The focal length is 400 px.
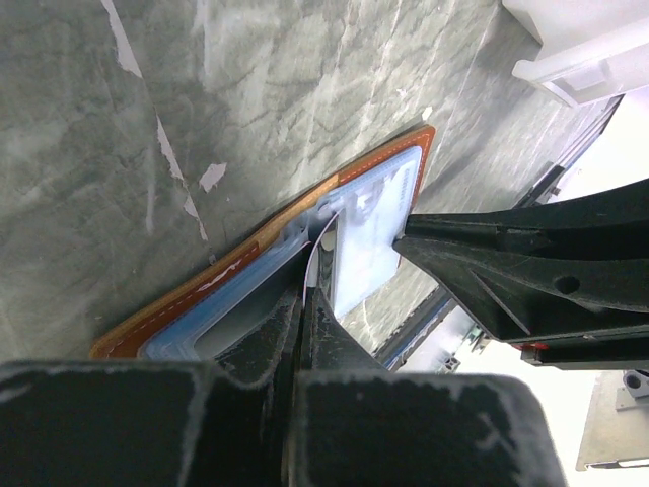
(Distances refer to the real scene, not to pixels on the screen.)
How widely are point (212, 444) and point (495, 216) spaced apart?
0.180 metres

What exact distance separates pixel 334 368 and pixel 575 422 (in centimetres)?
94.5

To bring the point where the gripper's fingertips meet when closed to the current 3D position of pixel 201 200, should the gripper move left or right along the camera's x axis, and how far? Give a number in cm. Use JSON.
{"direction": "left", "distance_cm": 3.6}

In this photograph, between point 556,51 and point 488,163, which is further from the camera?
point 488,163

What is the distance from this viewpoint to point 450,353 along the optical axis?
861 millimetres

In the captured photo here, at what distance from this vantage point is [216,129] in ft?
0.336

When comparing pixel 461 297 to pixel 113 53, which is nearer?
pixel 113 53

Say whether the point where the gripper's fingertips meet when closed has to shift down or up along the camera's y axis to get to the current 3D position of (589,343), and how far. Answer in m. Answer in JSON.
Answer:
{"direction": "down", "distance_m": 0.026}

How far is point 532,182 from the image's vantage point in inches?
18.06

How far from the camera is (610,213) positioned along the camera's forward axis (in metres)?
0.162

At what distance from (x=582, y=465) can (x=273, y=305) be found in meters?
0.777

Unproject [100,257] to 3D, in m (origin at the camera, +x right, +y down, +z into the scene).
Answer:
(-0.055, 0.003, 0.098)

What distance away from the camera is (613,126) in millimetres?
623

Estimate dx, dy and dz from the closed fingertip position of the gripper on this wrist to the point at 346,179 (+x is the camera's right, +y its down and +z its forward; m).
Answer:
(0.008, -0.045, 0.006)

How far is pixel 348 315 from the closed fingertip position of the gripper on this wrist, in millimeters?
105

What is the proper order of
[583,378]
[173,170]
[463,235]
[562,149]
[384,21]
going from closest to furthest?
[173,170] < [384,21] < [463,235] < [562,149] < [583,378]

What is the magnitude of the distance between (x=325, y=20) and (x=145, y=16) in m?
0.051

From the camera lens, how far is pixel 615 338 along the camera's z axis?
0.566 ft

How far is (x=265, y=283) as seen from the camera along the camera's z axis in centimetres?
14.0

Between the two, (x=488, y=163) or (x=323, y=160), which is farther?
(x=488, y=163)

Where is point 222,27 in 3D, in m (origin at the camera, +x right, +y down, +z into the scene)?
(-0.023, -0.049, 0.089)

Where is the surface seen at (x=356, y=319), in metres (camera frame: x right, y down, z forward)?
(0.022, 0.048, 0.264)

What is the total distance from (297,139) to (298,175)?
1.4 centimetres

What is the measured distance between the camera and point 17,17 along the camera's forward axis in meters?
0.063

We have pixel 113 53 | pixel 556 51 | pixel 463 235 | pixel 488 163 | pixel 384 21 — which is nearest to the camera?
pixel 113 53

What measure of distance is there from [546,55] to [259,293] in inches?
5.83

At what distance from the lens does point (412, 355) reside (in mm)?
471
